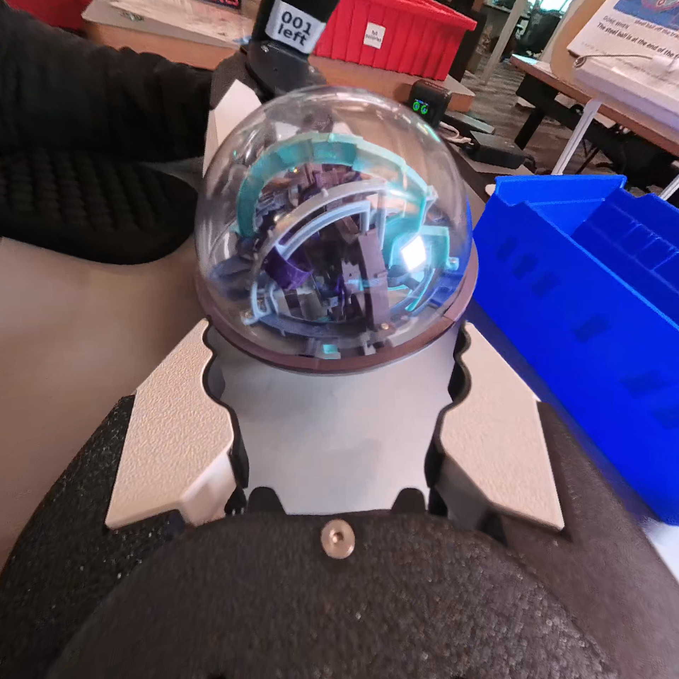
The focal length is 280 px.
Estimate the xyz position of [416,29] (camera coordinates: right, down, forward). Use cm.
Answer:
(16.0, -64.1, 59.0)

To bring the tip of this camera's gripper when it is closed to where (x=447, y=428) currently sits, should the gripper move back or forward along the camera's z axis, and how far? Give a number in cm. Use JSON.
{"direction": "back", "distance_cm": 7.8}

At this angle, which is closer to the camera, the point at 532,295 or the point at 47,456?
the point at 47,456

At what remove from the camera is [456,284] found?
13.0 centimetres

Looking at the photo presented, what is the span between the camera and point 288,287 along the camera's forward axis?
118 mm

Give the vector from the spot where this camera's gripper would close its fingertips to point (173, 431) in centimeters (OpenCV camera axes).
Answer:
(-4.3, 3.8, -7.9)

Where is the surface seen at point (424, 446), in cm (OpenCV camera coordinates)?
(6.1, 7.6, 20.2)

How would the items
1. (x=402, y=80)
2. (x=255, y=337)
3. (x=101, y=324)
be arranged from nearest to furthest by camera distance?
(x=255, y=337)
(x=101, y=324)
(x=402, y=80)

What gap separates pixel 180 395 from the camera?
0.276 ft

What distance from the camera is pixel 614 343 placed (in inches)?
7.83

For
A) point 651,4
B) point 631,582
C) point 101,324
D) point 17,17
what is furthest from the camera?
point 651,4

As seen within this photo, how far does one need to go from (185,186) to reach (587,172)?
12.753ft

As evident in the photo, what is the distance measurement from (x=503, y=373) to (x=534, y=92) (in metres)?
2.357

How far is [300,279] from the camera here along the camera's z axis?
11.7cm

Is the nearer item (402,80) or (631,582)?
(631,582)

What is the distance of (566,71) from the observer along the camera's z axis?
371 millimetres

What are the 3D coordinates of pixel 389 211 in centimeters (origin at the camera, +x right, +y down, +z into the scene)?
(2.0, -5.2, 11.5)

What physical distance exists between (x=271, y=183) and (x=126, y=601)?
0.429 feet

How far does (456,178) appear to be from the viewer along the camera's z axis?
0.127 meters

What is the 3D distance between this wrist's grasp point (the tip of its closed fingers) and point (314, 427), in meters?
0.087

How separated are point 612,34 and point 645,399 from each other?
43.4 cm

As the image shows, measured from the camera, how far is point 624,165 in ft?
4.238

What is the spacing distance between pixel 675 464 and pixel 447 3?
3719 mm

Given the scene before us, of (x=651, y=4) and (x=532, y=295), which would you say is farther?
(x=651, y=4)

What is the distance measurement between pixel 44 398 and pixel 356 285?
0.202m

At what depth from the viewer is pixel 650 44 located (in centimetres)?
31.0

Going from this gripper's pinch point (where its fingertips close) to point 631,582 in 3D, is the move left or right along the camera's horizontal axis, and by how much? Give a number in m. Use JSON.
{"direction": "right", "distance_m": 0.049}
